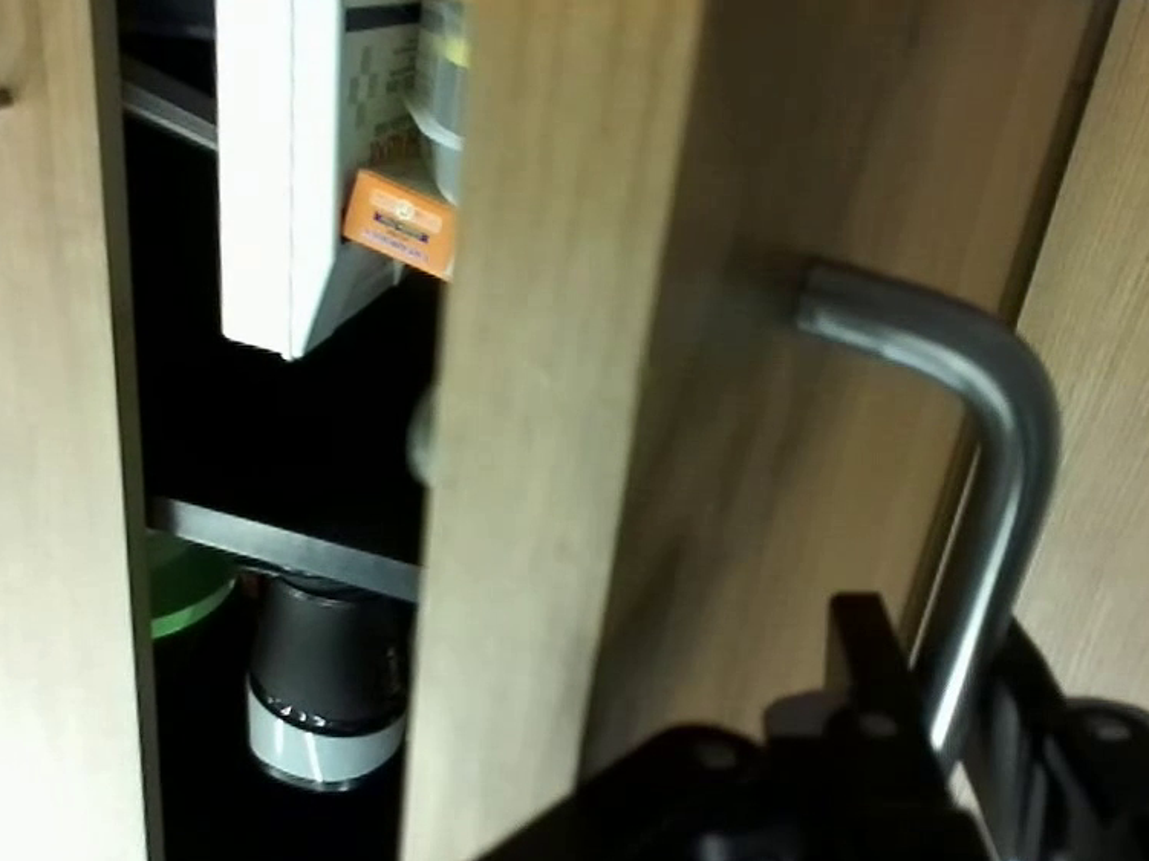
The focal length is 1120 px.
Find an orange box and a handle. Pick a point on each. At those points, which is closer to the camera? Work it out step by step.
Orange box: pixel (400, 219), depth ≈ 61.3 cm
Handle: pixel (877, 315), depth ≈ 14.4 cm
Compare the depths: 14.4 < 61.3
Closer: handle
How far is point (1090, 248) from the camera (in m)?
0.50
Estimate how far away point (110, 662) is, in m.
0.70
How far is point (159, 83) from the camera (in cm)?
59.0
